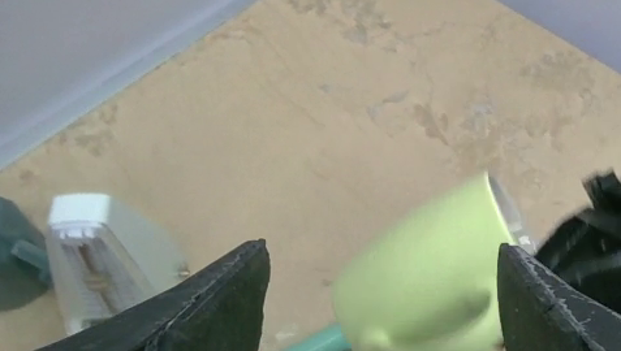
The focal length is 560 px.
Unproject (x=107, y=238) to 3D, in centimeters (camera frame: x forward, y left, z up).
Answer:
(43.0, 14.1, -4.5)

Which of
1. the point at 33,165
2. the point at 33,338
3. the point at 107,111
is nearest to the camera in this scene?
the point at 33,338

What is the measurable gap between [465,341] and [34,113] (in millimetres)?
621

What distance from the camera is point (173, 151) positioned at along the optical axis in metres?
0.691

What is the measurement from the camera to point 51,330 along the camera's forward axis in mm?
579

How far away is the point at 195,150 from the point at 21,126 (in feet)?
0.630

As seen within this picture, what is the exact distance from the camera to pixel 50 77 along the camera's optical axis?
691mm

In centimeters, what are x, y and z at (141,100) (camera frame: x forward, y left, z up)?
(72.9, 20.2, 9.2)

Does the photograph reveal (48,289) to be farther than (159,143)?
No

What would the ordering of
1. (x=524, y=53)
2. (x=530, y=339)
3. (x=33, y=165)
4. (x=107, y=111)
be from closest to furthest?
(x=530, y=339) < (x=33, y=165) < (x=107, y=111) < (x=524, y=53)

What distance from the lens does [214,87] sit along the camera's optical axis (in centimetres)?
74.5

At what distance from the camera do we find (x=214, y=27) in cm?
80.0

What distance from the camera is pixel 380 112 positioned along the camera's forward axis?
0.732m

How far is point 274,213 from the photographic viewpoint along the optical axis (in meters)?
0.650

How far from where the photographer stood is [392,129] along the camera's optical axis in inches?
28.31

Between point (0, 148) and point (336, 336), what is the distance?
1.414 feet

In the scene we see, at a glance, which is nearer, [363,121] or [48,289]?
[48,289]

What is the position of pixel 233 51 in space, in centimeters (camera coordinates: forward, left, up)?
(78.0, 9.9, 16.8)

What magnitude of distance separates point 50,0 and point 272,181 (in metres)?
0.297

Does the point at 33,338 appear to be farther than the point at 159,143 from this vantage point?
No

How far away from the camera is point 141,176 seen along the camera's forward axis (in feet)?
2.206

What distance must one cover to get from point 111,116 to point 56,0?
0.141 meters
